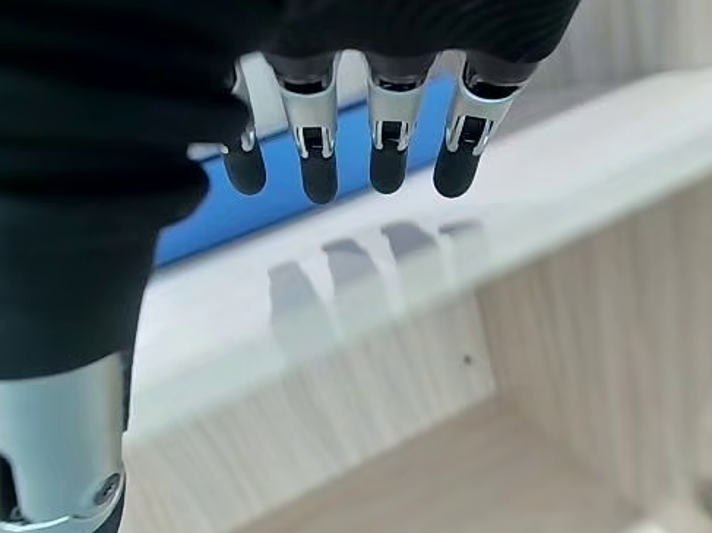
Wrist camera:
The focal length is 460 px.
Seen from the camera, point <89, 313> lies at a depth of 5.9 cm.
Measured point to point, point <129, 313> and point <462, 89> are 10.1 cm apart.
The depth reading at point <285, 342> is 14.7 cm.
